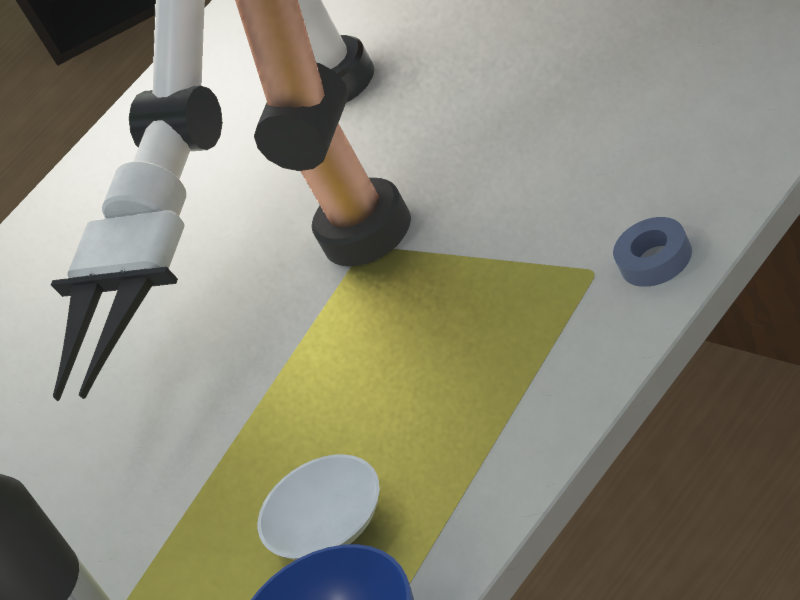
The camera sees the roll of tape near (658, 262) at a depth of 2.0 metres.
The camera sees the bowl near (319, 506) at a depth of 2.0 metres.
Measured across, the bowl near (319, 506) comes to 0.1 metres.
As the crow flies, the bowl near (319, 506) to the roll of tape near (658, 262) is 0.3 metres.
